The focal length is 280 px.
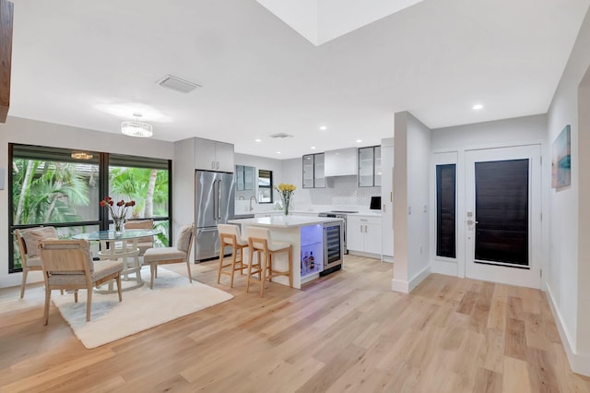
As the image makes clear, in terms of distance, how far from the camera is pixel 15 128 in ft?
13.5

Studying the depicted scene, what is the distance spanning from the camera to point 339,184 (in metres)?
7.44

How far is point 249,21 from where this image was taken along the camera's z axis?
6.12 ft

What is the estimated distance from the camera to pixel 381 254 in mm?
5727

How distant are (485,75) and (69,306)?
5.19 m

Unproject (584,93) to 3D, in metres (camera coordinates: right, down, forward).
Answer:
(2.16, -0.77, 2.08)

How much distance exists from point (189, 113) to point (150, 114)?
57 centimetres

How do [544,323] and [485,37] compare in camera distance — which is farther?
[544,323]

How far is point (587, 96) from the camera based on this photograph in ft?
6.77

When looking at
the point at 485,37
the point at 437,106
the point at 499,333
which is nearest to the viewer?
the point at 485,37

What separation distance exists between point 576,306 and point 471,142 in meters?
2.93

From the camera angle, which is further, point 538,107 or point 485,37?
point 538,107

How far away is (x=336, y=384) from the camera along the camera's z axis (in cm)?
198

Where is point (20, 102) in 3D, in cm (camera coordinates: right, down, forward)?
(-336, -114, 341)

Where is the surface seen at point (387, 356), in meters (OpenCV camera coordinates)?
(0.78, 1.34, 2.34)

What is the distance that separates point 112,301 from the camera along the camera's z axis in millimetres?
3508

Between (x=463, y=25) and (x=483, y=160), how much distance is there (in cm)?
310

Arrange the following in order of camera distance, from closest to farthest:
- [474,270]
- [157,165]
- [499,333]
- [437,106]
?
[499,333] → [437,106] → [474,270] → [157,165]

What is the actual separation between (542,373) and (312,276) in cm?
279

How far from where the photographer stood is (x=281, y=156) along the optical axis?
26.5ft

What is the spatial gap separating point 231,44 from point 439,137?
12.9 feet

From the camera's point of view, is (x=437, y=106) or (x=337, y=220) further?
(x=337, y=220)

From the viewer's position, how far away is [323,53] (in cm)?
228
